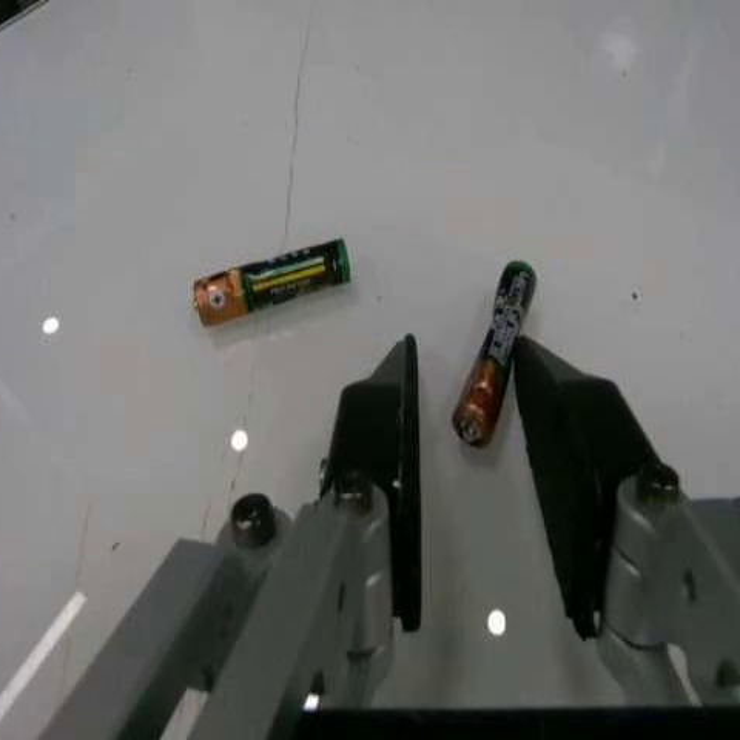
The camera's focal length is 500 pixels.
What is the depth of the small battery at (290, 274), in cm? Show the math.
Actual size ≈ 4.3 cm
Opposite edges: (194, 305), (347, 256)
Size in the image = √((347 − 194)² + (305 − 256)²) = 161 px
Depth = focal length × actual size / size in the image = 500 × 4.3 / 161 = 13.4 cm
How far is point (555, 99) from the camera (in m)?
0.19
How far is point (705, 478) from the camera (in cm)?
12.2
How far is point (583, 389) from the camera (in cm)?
11.3
